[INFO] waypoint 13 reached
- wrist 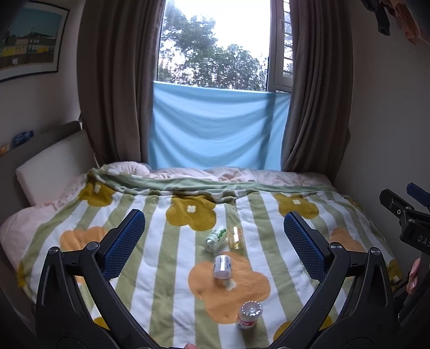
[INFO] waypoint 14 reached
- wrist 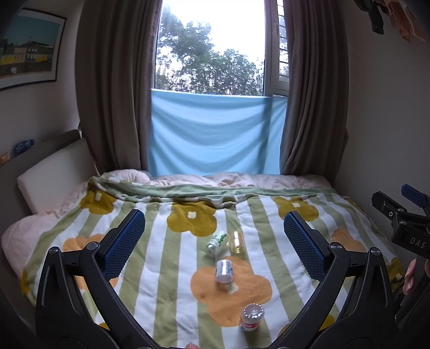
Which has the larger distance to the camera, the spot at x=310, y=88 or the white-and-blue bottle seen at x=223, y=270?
spot at x=310, y=88
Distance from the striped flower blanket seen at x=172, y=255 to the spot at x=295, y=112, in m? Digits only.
1.163
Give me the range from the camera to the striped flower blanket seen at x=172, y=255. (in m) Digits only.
0.571
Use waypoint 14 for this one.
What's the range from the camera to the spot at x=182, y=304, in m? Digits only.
0.384
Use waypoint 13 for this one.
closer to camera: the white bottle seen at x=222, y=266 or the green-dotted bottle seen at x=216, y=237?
white bottle
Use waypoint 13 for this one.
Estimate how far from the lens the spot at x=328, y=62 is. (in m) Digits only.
0.836
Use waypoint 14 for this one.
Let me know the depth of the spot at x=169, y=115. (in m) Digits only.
1.158
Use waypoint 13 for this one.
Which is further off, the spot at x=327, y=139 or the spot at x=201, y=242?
spot at x=327, y=139
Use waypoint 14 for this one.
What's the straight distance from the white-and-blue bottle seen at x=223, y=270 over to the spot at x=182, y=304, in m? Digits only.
0.190
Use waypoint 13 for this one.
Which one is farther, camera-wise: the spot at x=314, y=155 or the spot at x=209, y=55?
spot at x=314, y=155
